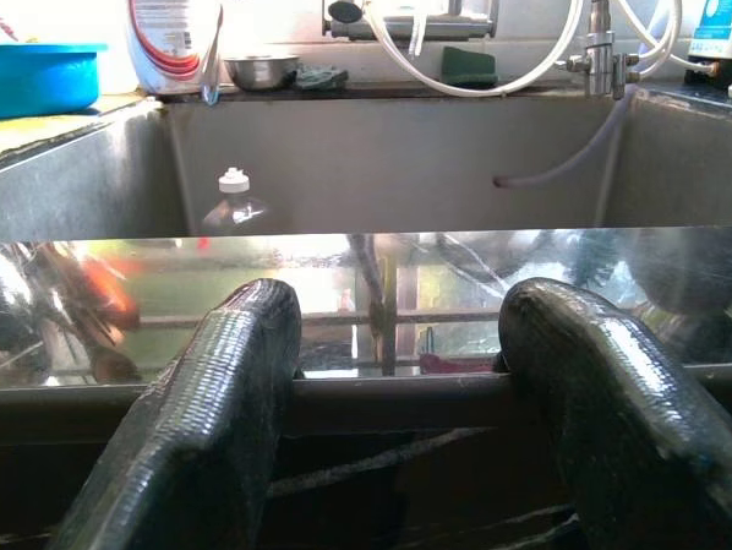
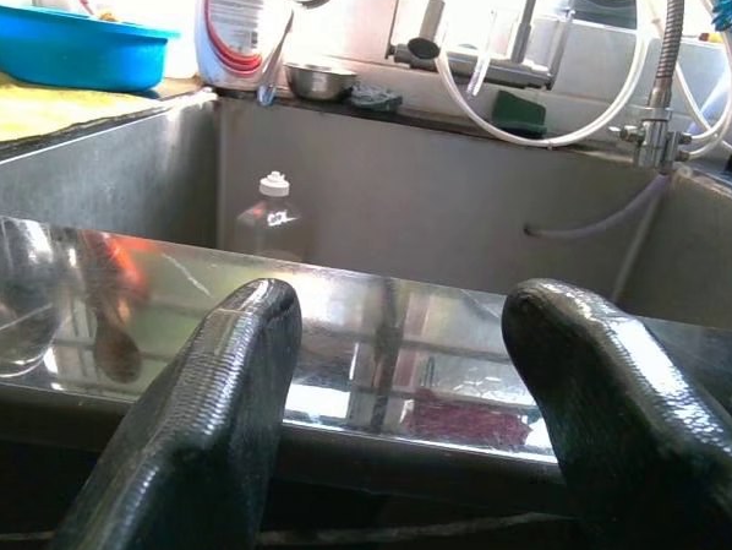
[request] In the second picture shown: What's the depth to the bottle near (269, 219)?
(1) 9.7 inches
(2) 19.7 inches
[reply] (2) 19.7 inches
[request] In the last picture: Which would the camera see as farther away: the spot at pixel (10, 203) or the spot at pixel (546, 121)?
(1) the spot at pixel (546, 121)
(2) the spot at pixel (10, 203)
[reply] (1) the spot at pixel (546, 121)
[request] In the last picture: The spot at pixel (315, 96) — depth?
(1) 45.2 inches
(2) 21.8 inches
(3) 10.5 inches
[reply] (2) 21.8 inches
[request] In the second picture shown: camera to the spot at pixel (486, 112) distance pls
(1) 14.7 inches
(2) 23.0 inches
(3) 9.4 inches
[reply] (2) 23.0 inches
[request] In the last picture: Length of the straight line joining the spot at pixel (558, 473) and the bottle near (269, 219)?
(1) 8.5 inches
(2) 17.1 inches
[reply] (2) 17.1 inches
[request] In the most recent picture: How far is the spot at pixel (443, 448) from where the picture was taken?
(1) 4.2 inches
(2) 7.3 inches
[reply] (1) 4.2 inches
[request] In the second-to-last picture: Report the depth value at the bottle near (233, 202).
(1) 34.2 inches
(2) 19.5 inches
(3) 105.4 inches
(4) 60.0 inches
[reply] (2) 19.5 inches
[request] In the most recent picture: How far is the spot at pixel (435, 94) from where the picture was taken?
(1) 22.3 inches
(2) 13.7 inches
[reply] (1) 22.3 inches
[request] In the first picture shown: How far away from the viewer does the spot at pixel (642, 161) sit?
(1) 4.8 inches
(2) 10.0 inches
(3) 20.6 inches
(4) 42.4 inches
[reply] (3) 20.6 inches
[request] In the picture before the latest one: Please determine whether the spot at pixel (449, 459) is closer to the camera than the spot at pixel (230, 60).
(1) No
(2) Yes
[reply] (2) Yes
